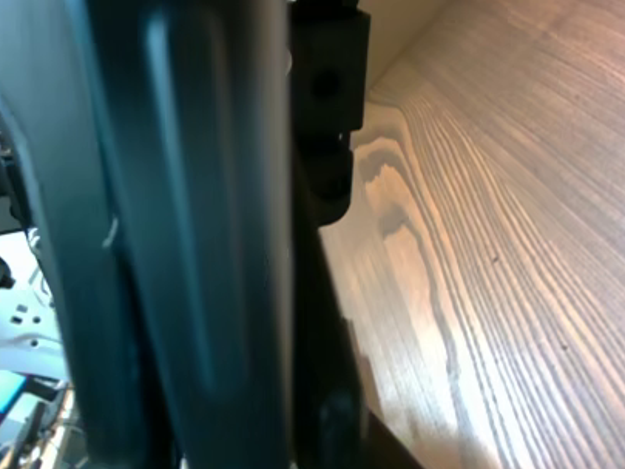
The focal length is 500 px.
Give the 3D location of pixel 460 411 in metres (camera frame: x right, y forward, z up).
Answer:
(0.121, 0.435, -0.147)

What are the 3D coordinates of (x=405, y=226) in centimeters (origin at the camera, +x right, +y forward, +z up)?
(10.7, 60.8, 1.0)

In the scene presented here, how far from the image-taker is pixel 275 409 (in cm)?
6.6

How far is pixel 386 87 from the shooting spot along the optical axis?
31.84 inches

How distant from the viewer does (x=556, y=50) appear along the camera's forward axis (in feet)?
1.780

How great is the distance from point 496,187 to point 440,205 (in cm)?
6.9

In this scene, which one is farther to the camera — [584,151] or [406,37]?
[406,37]

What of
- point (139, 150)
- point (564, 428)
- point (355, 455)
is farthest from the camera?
point (564, 428)

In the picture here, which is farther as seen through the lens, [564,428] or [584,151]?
[584,151]

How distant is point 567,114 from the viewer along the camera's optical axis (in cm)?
49.0

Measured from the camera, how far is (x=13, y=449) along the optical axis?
1.695 m

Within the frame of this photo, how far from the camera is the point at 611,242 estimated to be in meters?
0.399

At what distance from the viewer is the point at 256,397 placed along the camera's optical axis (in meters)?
0.064

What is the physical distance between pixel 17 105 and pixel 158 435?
0.044 m

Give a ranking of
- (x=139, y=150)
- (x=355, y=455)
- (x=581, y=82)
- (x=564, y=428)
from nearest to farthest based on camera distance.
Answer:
(x=139, y=150), (x=355, y=455), (x=564, y=428), (x=581, y=82)

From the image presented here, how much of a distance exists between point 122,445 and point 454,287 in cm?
46.9

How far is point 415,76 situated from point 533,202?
0.347 meters

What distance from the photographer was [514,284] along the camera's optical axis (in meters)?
0.450

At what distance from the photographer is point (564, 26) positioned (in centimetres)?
55.1

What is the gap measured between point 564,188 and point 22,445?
6.145ft

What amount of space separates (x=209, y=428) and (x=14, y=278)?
382mm

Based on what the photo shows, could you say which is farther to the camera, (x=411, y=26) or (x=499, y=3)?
(x=411, y=26)

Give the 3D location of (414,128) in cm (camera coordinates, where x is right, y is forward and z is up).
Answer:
(13.5, 69.0, 14.3)
